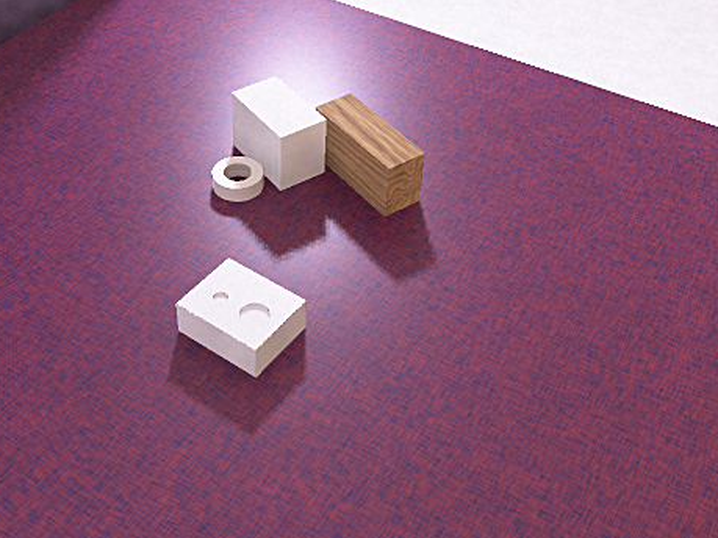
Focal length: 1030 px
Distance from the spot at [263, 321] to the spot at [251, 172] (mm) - 247 mm
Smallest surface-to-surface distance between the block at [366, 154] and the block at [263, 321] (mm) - 183 mm
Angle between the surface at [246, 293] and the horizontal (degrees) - 0°
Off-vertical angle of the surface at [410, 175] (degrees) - 0°
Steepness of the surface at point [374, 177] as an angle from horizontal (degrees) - 90°
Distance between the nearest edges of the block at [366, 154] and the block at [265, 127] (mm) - 10 mm
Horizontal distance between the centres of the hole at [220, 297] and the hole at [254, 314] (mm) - 40 mm
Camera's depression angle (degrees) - 44°
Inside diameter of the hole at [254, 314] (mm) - 30 mm
